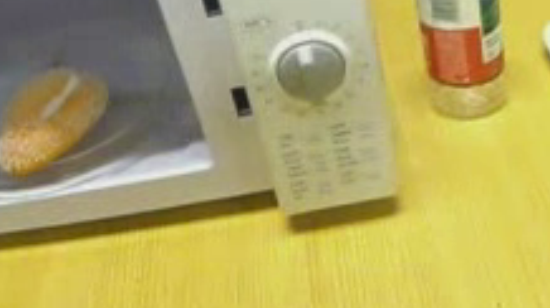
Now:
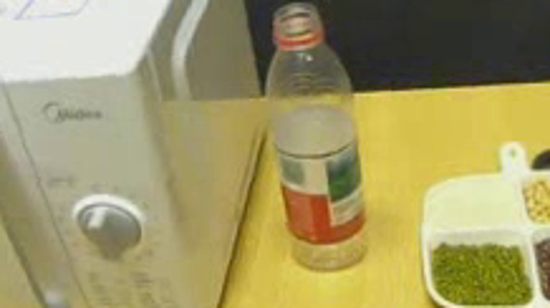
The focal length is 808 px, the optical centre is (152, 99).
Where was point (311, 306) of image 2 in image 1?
[479, 150]
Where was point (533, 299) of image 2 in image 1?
out of view
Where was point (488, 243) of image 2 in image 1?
out of view
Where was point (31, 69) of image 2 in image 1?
out of view
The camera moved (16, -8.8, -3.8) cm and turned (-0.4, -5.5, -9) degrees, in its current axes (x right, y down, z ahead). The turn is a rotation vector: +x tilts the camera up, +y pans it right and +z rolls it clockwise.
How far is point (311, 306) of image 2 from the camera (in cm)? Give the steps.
Match in image 1: (479, 150)
Lens distortion: too large to triangulate
Depth by eye ≈ 54.2 cm
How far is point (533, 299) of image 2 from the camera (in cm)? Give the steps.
Match in image 1: out of view, so can't triangulate
Depth by eye ≈ 46.9 cm
